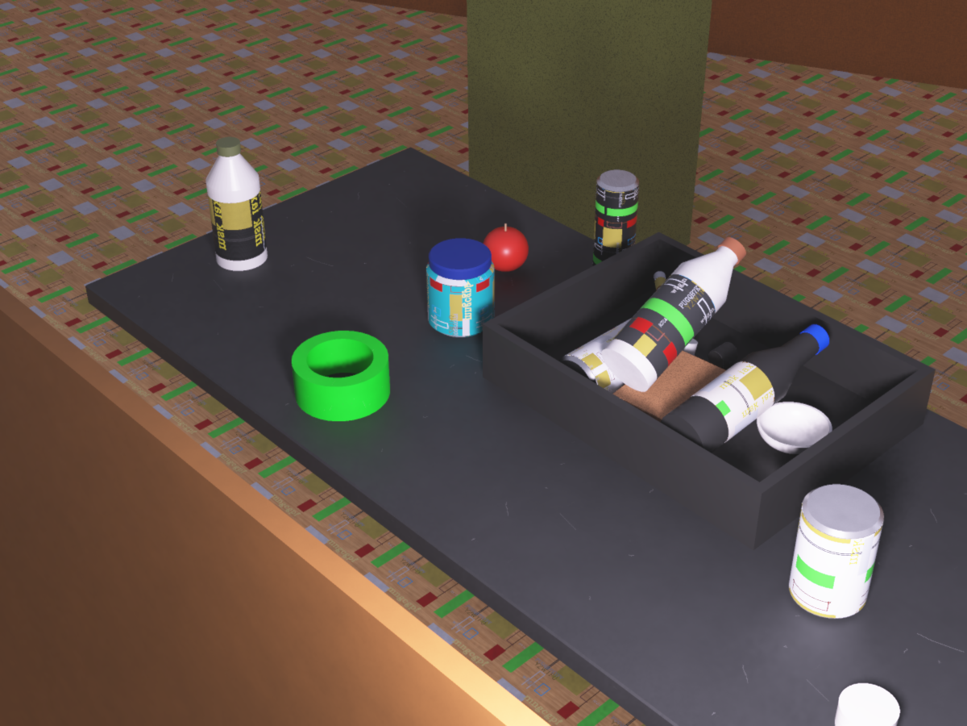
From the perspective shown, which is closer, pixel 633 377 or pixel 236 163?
pixel 633 377

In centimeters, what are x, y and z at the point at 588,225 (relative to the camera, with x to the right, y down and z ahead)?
(25.8, -33.7, 349.7)

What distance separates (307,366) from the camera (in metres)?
1.604

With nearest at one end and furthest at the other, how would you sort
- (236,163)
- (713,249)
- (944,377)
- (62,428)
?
(62,428) → (236,163) → (944,377) → (713,249)

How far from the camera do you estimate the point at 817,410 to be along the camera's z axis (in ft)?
5.149

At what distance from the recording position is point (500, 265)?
1.829 metres

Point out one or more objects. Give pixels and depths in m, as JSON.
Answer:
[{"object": "jar", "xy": [460, 287], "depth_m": 1.684}]

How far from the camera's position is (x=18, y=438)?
140.3cm

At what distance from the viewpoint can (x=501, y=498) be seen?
1.493m

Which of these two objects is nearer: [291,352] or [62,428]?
[62,428]

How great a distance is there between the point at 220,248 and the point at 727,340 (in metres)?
0.659

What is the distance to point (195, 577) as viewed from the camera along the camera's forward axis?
119.8cm

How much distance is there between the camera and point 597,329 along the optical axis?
174.0 cm

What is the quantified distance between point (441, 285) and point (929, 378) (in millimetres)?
562

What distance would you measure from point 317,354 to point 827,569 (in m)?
0.639

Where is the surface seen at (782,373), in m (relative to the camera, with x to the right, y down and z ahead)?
(0.321, 0.011, 1.528)

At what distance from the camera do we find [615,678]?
4.241ft

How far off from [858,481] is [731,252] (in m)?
0.288
